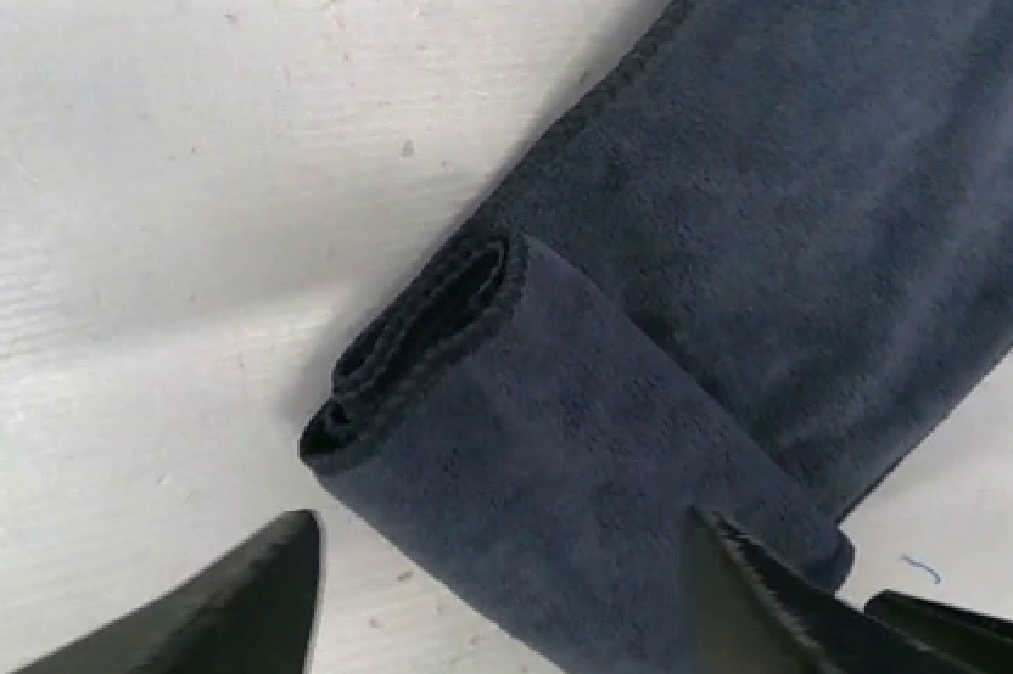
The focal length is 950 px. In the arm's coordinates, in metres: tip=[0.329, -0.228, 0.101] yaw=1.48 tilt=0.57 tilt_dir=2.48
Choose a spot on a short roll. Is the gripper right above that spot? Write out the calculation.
Short roll: at (536, 465)
Going straight down, the gripper lands at: (419, 377)
Offset right in the picture ≈ 0.026 m
Offset up in the picture ≈ -0.025 m
Picture right, in the arm's axes = (cos(yaw), sin(yaw)) = (cos(1.48), sin(1.48)) = (0.091, 0.996)
Picture up, in the arm's axes = (-sin(yaw), cos(yaw)) = (-0.996, 0.091)
Move = offset right * picture right + offset up * picture up = 0.026 * (0.091, 0.996) + (-0.025) * (-0.996, 0.091) = (0.027, 0.024) m
Target = tip + move = (0.329, -0.228) + (0.027, 0.024) = (0.356, -0.204) m
Distance to move = sqrt(0.027^2 + 0.024^2) = 0.036 m
Lined up (within 0.02 m)? 0.036 >= 0.02, so no
